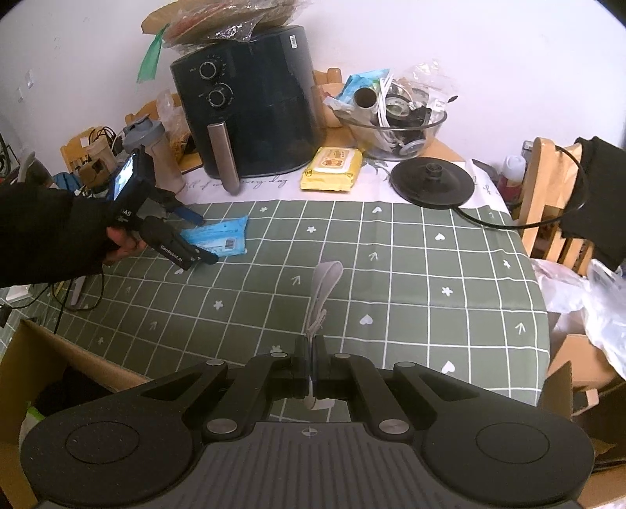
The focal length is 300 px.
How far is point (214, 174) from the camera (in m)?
0.583
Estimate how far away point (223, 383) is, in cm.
8.2
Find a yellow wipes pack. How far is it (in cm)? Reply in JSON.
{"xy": [333, 168], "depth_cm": 48.0}
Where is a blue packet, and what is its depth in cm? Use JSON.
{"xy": [225, 239], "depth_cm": 43.6}
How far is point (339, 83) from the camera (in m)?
0.635
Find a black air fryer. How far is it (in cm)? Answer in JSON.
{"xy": [246, 96], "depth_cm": 42.5}
